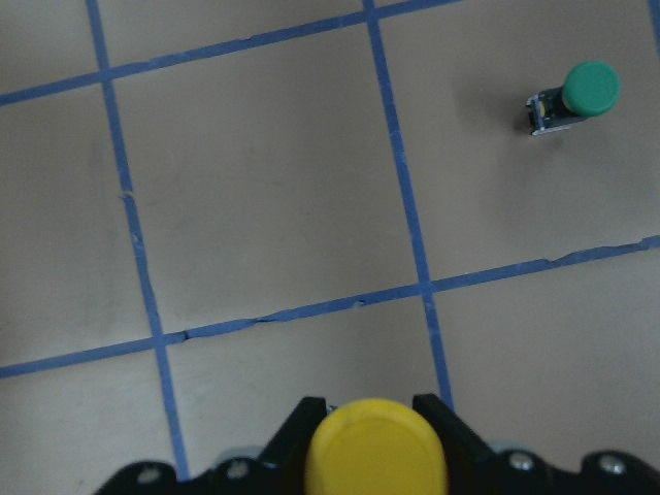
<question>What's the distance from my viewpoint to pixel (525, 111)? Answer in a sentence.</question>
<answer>The range from the camera to pixel (525, 111) is 16.1 inches.</answer>
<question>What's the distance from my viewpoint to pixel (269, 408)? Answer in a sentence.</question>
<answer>The range from the camera to pixel (269, 408) is 16.6 inches.</answer>
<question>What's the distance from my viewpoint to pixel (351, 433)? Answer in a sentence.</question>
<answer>The range from the camera to pixel (351, 433) is 5.2 inches.</answer>
